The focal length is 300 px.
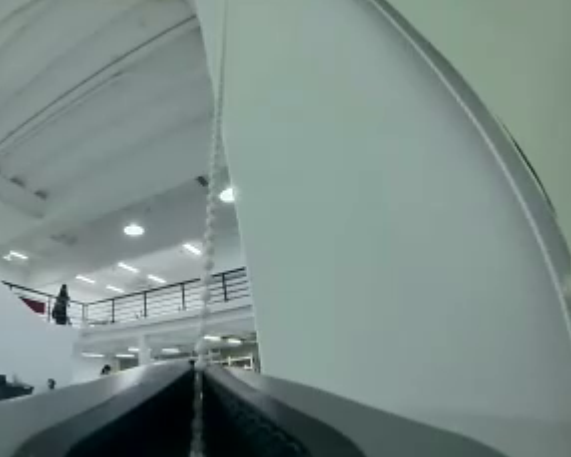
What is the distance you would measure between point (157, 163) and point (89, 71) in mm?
708

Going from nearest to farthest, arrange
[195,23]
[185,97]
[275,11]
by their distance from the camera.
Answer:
[275,11] → [195,23] → [185,97]

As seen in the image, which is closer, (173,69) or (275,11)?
(275,11)

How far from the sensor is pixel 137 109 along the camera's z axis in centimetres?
149.2

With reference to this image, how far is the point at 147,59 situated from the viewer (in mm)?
1250

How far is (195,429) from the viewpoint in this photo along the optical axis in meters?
0.090

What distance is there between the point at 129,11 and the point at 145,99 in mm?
519

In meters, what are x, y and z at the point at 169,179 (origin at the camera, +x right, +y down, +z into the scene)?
(-0.710, -0.309, 1.757)

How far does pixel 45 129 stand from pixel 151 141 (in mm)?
673

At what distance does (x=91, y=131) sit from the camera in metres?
1.507

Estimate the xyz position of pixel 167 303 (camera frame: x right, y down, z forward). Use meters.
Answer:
(-2.063, 1.372, 5.019)

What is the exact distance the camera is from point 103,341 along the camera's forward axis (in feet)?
14.212

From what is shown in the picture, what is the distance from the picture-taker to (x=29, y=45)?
92.3 centimetres

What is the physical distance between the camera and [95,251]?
4128 mm

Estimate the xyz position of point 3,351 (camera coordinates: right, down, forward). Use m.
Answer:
(-4.196, 2.005, 3.149)

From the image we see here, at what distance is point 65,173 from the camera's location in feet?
5.710

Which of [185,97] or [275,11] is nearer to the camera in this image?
[275,11]

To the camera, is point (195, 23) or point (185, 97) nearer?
point (195, 23)

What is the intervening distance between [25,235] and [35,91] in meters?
1.382

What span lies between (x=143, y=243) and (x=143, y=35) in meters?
3.637

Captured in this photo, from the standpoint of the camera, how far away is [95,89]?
127.8cm

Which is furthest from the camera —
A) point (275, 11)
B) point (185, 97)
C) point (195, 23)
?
point (185, 97)

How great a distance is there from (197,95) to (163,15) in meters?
0.503
